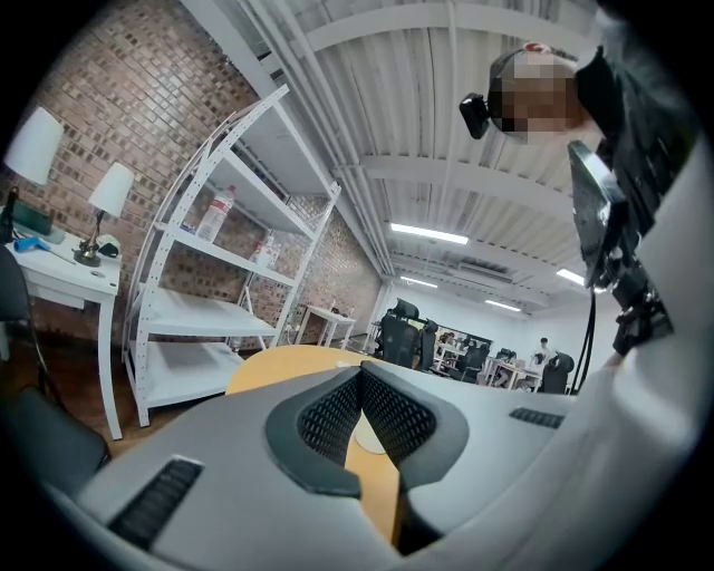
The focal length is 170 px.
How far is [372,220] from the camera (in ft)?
9.587

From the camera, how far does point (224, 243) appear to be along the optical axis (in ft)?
3.759

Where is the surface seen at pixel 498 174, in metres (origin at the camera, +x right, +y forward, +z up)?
(1.534, 1.347, 1.224)

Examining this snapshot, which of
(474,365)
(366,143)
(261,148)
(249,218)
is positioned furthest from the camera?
(474,365)

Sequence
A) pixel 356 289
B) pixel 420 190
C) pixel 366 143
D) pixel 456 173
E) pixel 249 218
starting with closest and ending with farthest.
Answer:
1. pixel 249 218
2. pixel 456 173
3. pixel 366 143
4. pixel 420 190
5. pixel 356 289

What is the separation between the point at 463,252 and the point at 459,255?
0.732 metres

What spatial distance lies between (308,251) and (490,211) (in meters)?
2.573

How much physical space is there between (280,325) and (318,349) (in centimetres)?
65.8

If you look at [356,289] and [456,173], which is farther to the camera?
[356,289]

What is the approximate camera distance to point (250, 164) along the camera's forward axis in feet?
3.537

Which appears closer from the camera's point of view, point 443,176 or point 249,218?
point 249,218

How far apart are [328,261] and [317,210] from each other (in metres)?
0.846

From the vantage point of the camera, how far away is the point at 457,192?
197.4 centimetres

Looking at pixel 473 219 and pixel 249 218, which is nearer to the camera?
pixel 249 218

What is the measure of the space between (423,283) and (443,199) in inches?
121.27

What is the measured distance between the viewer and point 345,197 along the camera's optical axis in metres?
2.477

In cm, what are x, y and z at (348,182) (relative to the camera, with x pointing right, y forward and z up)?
(-14.2, 200.9, 134.8)

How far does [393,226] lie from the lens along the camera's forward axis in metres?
2.415

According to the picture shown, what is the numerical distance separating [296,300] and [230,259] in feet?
5.057

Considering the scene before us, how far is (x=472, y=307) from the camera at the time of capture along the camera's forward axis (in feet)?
13.682

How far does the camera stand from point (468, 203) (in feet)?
6.862

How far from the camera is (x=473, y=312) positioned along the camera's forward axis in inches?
163.03

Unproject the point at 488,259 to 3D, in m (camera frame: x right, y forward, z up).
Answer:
(2.399, 2.682, 0.477)
